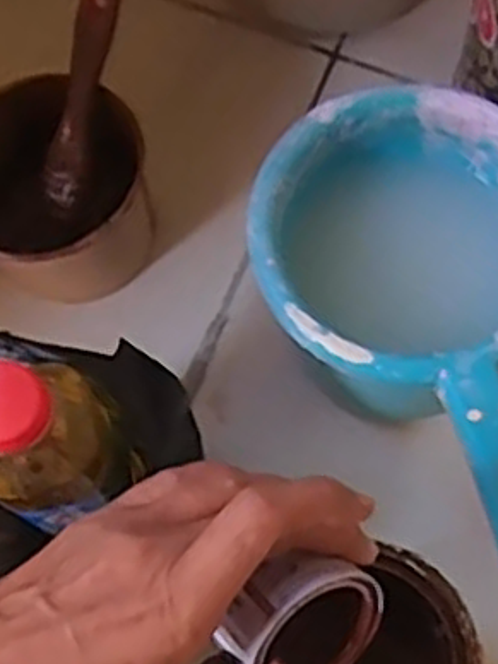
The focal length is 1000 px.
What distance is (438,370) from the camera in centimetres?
43.0

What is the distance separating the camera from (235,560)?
0.946 ft

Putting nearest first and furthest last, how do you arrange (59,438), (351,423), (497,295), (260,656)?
(260,656), (59,438), (497,295), (351,423)

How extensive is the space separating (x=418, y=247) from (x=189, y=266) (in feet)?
0.487

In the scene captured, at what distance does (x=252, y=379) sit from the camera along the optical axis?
552mm

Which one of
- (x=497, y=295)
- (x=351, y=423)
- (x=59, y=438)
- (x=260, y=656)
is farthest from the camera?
(x=351, y=423)

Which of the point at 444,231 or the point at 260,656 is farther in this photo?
the point at 444,231

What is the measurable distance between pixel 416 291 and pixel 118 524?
0.222 meters

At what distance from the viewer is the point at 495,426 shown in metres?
0.416

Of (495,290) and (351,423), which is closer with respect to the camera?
(495,290)

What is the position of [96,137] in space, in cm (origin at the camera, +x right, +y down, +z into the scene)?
(-7.7, -9.8, 54.8)

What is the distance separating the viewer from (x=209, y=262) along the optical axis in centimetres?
58.5

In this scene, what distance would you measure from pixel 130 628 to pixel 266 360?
0.274 metres

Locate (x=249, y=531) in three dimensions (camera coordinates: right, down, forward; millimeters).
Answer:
(0, 58, 288)

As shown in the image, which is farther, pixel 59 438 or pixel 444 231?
pixel 444 231

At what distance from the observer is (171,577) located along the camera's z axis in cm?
29.4

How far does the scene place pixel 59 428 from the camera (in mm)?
392

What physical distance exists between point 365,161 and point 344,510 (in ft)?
0.812

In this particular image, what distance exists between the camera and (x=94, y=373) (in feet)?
1.384

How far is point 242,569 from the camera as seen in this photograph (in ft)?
0.950

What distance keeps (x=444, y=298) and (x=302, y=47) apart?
0.221 m

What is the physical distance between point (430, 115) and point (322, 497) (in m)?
0.248

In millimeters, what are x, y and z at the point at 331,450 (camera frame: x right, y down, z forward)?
(45, 65, 541)
